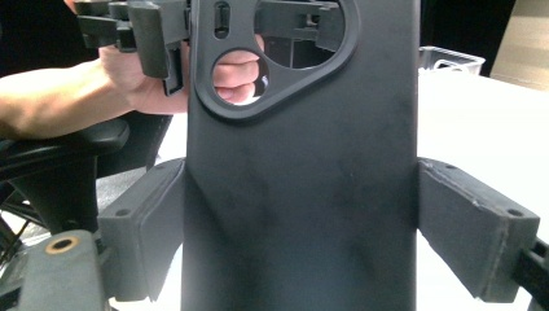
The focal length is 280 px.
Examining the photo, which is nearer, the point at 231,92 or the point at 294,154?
the point at 294,154

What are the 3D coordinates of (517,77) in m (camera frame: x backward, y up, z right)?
(-1.343, 0.375, 1.169)

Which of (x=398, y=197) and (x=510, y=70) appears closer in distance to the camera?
(x=398, y=197)

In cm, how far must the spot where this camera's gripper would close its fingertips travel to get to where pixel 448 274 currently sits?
14.8

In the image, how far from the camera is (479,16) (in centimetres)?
106.7

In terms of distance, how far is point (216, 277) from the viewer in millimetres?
83

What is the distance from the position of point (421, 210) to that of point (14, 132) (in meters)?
0.440

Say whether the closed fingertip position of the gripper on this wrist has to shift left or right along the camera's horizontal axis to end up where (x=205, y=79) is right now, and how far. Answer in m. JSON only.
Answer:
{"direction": "left", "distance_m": 0.028}

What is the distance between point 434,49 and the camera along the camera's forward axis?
0.396m

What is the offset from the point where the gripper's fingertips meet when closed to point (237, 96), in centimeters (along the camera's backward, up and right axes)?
(-9.5, 5.0, -3.6)

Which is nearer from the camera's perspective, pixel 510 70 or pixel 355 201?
pixel 355 201

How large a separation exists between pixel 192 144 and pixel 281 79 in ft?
0.105

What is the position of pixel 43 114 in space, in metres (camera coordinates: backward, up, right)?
(-0.307, 0.045, -0.254)

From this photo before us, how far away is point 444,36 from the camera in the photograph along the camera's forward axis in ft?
3.572

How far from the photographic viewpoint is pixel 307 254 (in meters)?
0.083

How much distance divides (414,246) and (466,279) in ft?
0.058

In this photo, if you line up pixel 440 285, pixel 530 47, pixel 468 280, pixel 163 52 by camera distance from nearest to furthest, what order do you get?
1. pixel 468 280
2. pixel 163 52
3. pixel 440 285
4. pixel 530 47

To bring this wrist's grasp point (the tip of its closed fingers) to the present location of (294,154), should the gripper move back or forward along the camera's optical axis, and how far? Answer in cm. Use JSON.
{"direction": "back", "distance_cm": 3.1}

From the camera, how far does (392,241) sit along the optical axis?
0.273 ft

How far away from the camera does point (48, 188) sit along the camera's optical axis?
379mm

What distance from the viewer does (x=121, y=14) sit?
0.117m

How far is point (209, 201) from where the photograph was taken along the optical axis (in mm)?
83

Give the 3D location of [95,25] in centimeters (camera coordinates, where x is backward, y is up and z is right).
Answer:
(-12.3, 5.7, -7.9)

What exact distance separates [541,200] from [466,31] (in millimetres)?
1141

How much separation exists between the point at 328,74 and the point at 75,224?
47.2cm

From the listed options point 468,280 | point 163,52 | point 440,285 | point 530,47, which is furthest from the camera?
point 530,47
